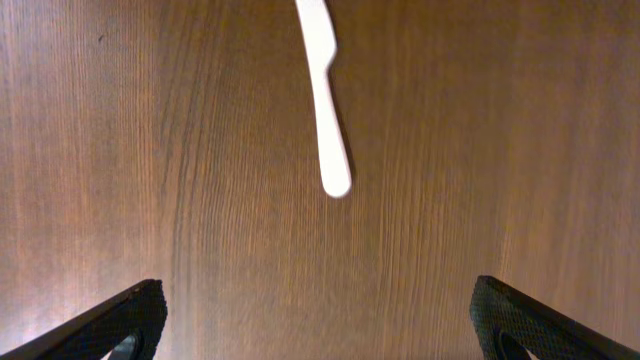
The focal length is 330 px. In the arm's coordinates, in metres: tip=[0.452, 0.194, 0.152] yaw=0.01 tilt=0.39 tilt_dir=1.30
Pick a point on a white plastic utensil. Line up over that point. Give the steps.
White plastic utensil: at (318, 36)
Spot straight below the gripper: (296, 206)
Offset right in the picture ~ 0.015 m
Offset up in the picture ~ 0.129 m
Picture right, in the arm's axes = (cos(yaw), sin(yaw)) = (cos(0.01), sin(0.01)) = (1.000, 0.010)
Picture up, in the arm's axes = (-sin(yaw), cos(yaw)) = (-0.010, 1.000)
Move = offset right * picture right + offset up * picture up = 0.015 * (1.000, 0.010) + 0.129 * (-0.010, 1.000) = (0.014, 0.129) m
New position = tip + move = (0.452, 0.194) + (0.014, 0.129) = (0.466, 0.323) m
Distance to move = sqrt(0.014**2 + 0.129**2) = 0.130 m
Lined up before the move (within 0.02 m)? 0.130 >= 0.02, so no
